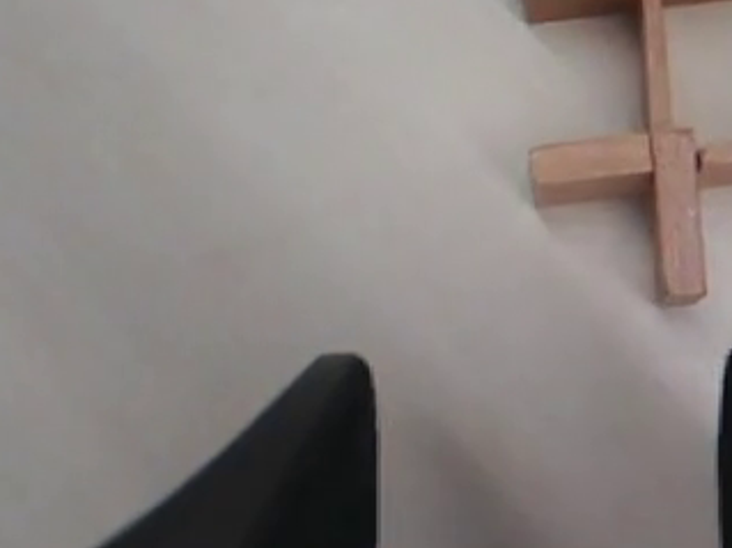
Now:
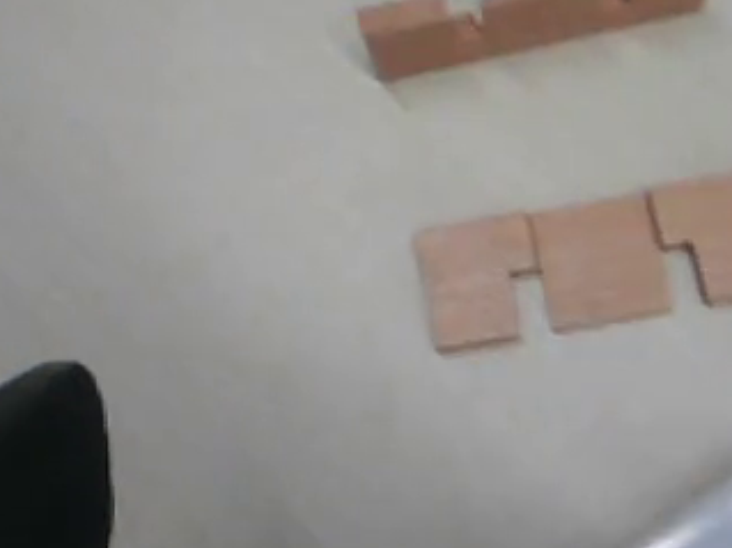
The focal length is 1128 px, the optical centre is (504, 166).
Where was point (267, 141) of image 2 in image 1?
[375, 89]
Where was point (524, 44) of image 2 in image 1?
out of view
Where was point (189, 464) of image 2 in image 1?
hidden
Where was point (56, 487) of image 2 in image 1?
on the gripper
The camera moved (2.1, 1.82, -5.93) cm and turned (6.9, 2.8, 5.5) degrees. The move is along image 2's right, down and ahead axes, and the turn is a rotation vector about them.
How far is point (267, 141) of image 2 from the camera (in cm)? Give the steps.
Same point in image 1: (375, 89)
Lens distortion: small
Without the rotation = (375, 89) rotated by (-6.9, -2.8, -5.5) degrees = (319, 240)
Disparity in y = 240 − 141 = 99 px
Pixels from centre = 240 − 166 = 74 px
Depth = (focal length × move down − pixels from centre × move ahead) ÷ disparity = (1128 × 1.82 − 74 × (-5.93)) ÷ 99 = (2052.96 − (-438.82)) ÷ 99 = 2491.78 ÷ 99 = 25.2 cm
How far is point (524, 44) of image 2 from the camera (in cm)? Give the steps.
Same point in image 1: out of view, so can't triangulate
Depth by eye ≈ 25.2 cm
